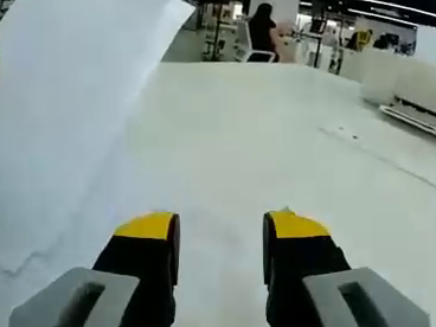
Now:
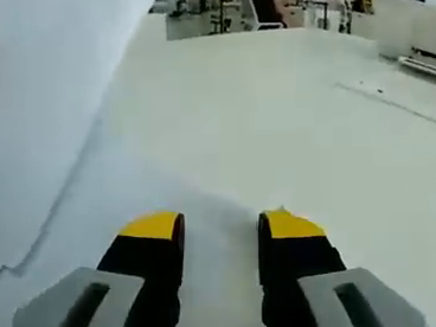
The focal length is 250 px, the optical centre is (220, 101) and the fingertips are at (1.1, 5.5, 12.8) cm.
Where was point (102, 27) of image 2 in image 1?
[127, 55]
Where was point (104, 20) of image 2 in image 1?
[130, 52]
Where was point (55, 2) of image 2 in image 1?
[84, 23]
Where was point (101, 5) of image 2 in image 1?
[128, 36]
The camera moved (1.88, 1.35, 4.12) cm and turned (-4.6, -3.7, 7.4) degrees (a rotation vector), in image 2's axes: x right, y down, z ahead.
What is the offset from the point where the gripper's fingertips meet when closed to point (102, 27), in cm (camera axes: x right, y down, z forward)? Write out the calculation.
In image 1: (127, 55)
Lens distortion: too large to triangulate
Depth by eye ≈ 18.9 cm
Right of the camera ≈ -10.0 cm
Down from the camera ≈ -6.3 cm
From the fingertips = (right, down, depth) − fingertips = (-10.0, -6.3, 18.9) − (1.1, 5.5, 12.8) = (-11.1, -11.8, 6.1) cm
If I closed now, would that point be between the fingertips? no
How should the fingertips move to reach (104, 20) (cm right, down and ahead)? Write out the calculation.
In image 1: (130, 52)
Lens distortion: too large to triangulate
Depth by eye ≈ 19.0 cm
Right of the camera ≈ -9.9 cm
Down from the camera ≈ -7.0 cm
From the fingertips = (right, down, depth) − fingertips = (-9.9, -7.0, 19.0) − (1.1, 5.5, 12.8) = (-11.0, -12.5, 6.2) cm
If I closed now, would that point be between the fingertips? no
